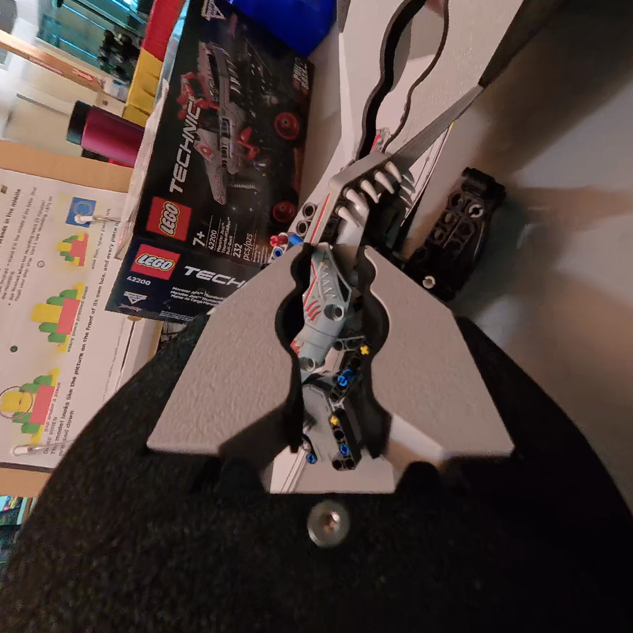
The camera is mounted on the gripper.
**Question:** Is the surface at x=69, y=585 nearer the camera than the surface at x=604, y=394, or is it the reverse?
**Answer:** surface at x=69, y=585

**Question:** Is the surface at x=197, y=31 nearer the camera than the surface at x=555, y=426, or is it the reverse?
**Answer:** surface at x=555, y=426

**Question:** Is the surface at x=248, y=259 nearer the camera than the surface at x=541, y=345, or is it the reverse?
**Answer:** surface at x=541, y=345

